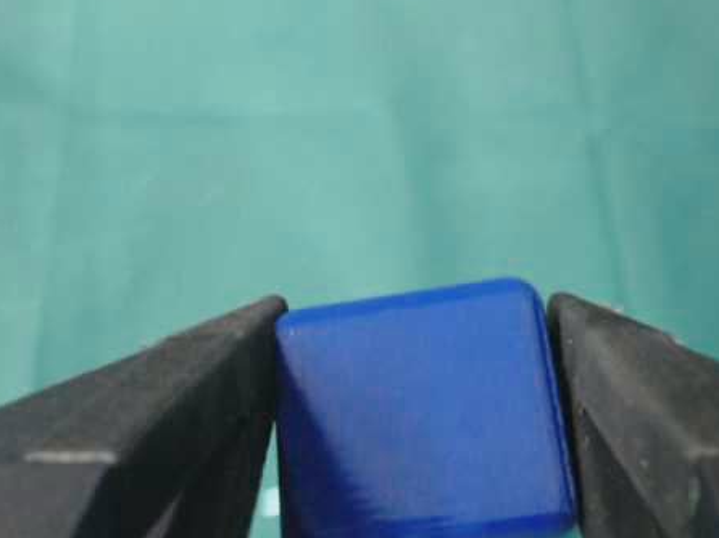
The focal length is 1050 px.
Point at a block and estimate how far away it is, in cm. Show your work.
Pixel: (423, 417)
Edge pixels: (278, 445), (556, 405)
Size in the image = sqrt((556 - 278)^2 + (445 - 405)^2) = 281 px
Real size ≈ 3.8 cm
Distance = focal length * real size / size in the image = 1050 * 3.8 / 281 = 14.2 cm
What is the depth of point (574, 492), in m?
0.134
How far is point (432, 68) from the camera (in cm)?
47.2
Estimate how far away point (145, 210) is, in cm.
42.4
